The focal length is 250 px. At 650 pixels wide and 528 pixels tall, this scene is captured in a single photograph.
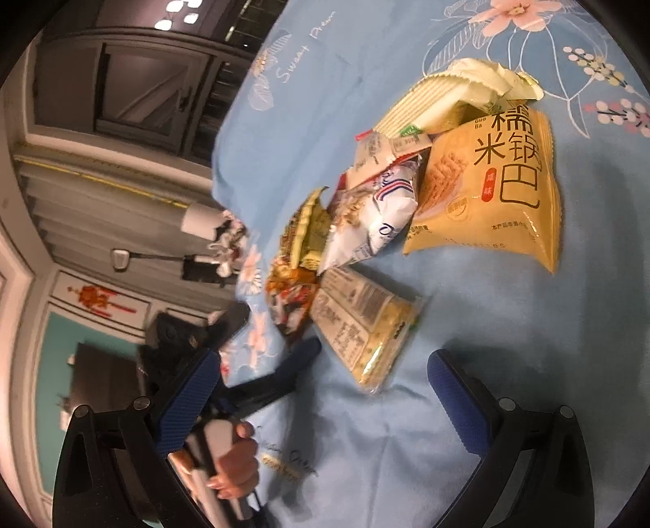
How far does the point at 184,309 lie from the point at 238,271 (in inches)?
73.74

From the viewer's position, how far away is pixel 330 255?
0.564ft

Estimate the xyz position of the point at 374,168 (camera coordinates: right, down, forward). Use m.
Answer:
(0.031, -0.067, 0.141)

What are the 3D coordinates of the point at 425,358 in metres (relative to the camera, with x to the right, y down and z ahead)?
(0.052, 0.041, 0.114)

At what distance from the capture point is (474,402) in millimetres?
64

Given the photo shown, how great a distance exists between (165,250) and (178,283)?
532 mm

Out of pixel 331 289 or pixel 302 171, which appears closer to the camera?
pixel 331 289

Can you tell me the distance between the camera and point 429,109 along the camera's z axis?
87 mm

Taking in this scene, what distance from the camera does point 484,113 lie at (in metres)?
0.081

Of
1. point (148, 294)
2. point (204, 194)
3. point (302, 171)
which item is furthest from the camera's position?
point (148, 294)

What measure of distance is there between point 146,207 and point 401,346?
1.513m

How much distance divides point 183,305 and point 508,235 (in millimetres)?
2587

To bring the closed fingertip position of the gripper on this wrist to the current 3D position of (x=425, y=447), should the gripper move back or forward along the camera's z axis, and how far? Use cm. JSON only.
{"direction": "back", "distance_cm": 3.6}

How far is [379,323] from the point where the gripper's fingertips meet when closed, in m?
0.031

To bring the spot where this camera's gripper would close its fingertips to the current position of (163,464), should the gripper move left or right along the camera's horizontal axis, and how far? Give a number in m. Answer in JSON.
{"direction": "left", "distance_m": 0.042}

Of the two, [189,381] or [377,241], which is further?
[377,241]

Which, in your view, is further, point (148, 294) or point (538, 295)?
point (148, 294)

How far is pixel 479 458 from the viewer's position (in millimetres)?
68

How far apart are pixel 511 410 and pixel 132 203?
161.6 centimetres

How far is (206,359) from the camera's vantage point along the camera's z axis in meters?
0.093

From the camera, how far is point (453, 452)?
80 millimetres

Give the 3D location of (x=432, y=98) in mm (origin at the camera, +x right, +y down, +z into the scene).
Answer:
(47, -78, 81)

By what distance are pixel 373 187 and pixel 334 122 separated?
0.835 ft

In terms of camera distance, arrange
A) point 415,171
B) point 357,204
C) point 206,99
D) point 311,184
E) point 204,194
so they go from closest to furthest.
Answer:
point 415,171
point 357,204
point 311,184
point 206,99
point 204,194

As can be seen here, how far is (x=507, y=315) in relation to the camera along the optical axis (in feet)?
0.270

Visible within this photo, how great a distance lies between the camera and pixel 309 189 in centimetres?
33.4

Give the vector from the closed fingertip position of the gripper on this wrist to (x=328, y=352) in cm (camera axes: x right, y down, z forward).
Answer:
(0.3, 2.3, 6.2)
